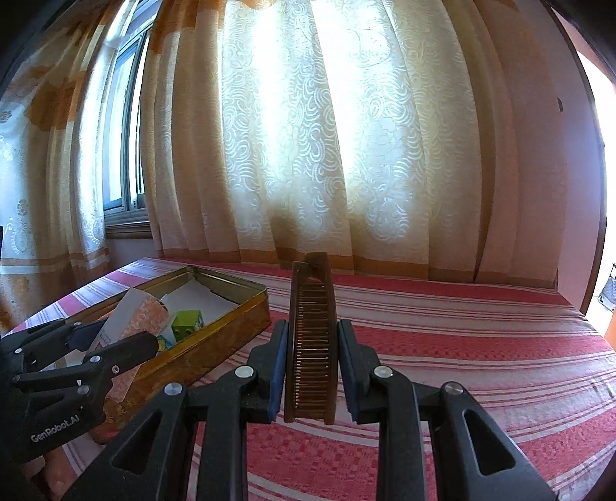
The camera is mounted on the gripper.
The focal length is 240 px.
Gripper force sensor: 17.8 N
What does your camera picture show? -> It shows a brown comb held between black gripper fingers above a striped cloth, with a gold tin on the left and curtains behind.
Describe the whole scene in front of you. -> Black gripper fingers hold a brown comb upright over a surface covered with a red-and-white striped cloth. To the left is a gold-coloured tin with a few small items in it, including something green. Behind them, patterned cream and gold curtains hang in front of a bright window.
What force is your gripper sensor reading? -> My gripper force sensor reads 17.8 N.
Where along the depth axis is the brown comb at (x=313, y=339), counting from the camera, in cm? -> 11.1
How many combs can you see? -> Just one.
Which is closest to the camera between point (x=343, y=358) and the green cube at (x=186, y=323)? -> point (x=343, y=358)
